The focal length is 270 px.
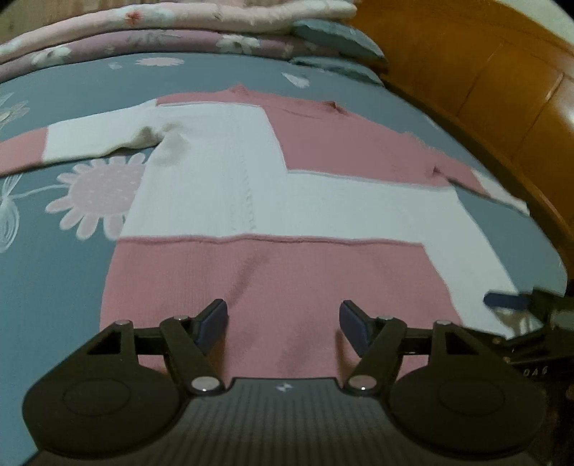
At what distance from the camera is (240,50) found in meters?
0.803

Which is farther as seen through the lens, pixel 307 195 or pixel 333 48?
pixel 333 48

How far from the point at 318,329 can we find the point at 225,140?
9.66 inches

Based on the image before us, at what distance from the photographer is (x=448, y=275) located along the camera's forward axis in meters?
0.242

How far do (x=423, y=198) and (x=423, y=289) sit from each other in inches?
6.44

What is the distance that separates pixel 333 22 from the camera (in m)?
0.782

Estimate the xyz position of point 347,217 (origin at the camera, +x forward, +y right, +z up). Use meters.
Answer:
(0.258, 0.062, 0.024)

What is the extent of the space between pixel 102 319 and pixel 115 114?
0.325 metres

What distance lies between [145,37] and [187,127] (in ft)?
2.517

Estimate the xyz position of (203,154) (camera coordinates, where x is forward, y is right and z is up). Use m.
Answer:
(0.272, -0.088, 0.095)

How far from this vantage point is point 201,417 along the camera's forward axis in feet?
0.156

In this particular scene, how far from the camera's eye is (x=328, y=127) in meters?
0.412

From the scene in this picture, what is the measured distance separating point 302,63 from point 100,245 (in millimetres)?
1008

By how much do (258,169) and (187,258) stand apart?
5.36 inches

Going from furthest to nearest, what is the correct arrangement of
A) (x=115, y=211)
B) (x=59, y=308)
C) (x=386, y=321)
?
(x=115, y=211) → (x=59, y=308) → (x=386, y=321)

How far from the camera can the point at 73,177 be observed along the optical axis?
210 millimetres

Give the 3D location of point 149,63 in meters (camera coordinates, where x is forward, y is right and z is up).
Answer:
(0.549, -0.376, 0.495)

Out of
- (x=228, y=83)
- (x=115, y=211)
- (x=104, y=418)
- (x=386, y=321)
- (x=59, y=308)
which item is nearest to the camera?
(x=104, y=418)

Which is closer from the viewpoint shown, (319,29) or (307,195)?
(307,195)

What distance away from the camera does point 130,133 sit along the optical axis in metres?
0.276

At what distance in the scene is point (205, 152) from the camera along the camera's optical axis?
0.276 metres

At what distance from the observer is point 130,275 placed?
160mm

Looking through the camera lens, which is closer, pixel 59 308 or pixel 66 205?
pixel 59 308
